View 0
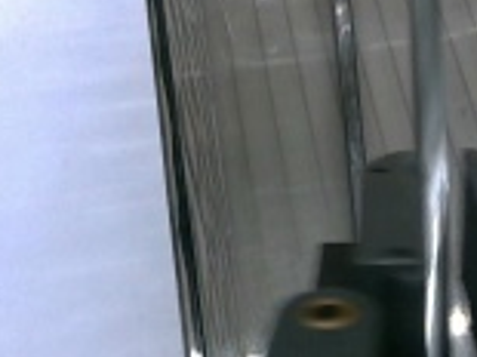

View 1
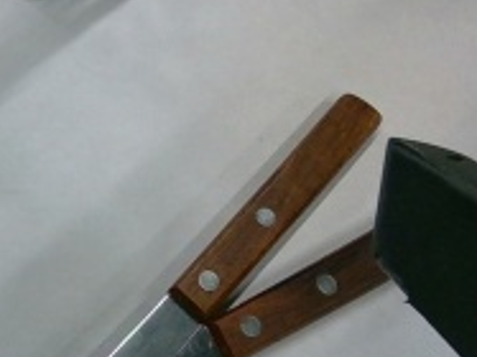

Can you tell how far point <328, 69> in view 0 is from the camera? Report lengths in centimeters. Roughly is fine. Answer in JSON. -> {"estimate_cm": 21}
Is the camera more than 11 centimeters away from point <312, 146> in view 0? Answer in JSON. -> {"estimate": true}
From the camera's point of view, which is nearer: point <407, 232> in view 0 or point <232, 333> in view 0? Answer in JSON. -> {"estimate": "point <407, 232> in view 0"}
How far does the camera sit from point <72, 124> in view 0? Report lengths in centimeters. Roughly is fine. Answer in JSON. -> {"estimate_cm": 22}
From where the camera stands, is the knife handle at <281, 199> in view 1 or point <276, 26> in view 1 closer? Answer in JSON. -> {"estimate": "knife handle at <281, 199> in view 1"}
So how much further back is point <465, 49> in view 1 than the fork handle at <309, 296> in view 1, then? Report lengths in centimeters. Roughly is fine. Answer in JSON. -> {"estimate_cm": 7}
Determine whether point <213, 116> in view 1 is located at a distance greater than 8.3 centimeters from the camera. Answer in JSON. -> {"estimate": true}
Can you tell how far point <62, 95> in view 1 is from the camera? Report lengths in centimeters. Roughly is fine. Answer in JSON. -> {"estimate_cm": 19}
